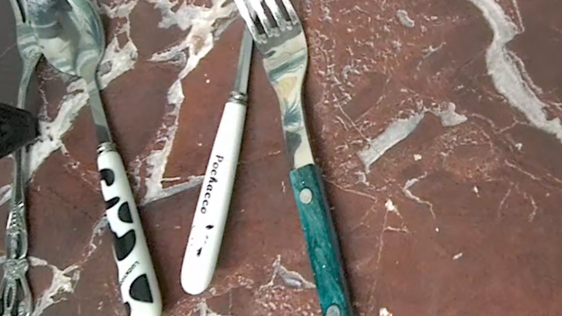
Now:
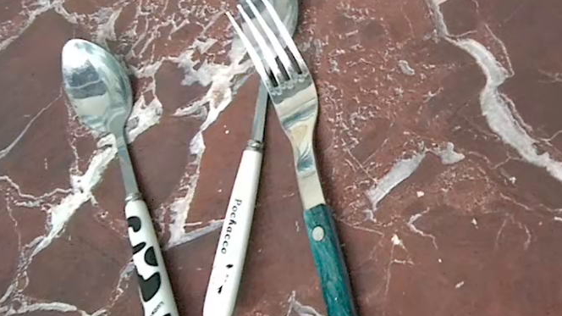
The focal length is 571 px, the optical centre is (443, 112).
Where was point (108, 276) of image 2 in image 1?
[80, 231]
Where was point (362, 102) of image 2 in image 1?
[356, 54]
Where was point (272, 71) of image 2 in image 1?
[258, 17]
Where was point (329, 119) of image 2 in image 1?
[319, 72]
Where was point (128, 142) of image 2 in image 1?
[100, 88]
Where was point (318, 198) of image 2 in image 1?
[306, 158]
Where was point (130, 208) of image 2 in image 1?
[103, 160]
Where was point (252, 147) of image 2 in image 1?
[235, 99]
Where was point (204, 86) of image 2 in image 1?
[183, 30]
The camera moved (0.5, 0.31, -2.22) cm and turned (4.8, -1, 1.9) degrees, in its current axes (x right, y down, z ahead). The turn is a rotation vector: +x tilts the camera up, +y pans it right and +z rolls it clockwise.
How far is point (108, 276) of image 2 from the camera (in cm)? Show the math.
In image 1: (80, 231)
Lens distortion: small, but non-square pixels can throw off triangulation
Estimated depth ≈ 30.8 cm
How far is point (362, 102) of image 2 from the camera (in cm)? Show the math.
In image 1: (356, 54)
Lens distortion: small
Without the rotation = (356, 54) rotated by (-4.8, 1, -1.9) degrees = (365, 105)
Parallax in x = 365 − 362 = 3 px, too small to triangulate
Estimated depth ≈ 28.1 cm
